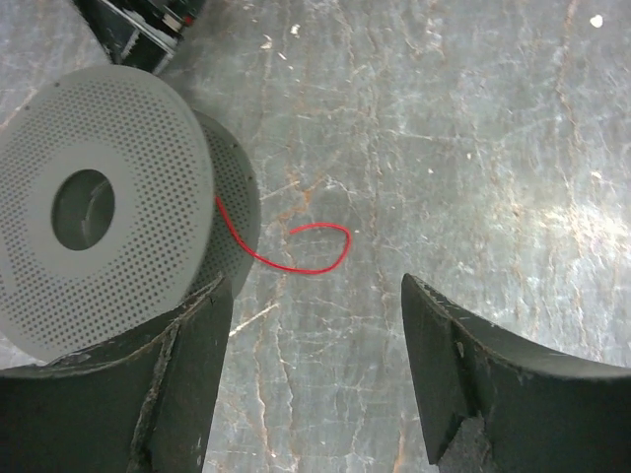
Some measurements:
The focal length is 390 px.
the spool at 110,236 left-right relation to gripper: Left.
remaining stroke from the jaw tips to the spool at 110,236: 0.075 m.
